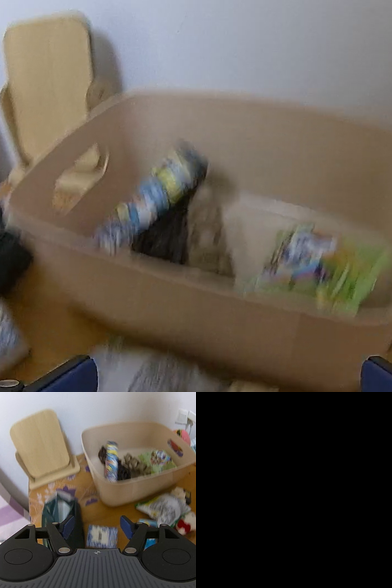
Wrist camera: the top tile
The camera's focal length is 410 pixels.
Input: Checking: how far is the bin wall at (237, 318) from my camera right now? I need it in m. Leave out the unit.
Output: 0.210
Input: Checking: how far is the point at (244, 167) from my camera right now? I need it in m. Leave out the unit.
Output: 0.373
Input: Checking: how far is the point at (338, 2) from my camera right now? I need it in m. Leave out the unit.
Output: 0.322
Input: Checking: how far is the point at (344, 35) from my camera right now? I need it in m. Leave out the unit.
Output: 0.341
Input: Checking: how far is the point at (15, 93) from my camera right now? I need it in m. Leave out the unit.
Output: 0.418
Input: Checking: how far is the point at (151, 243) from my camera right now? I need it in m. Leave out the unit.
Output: 0.321
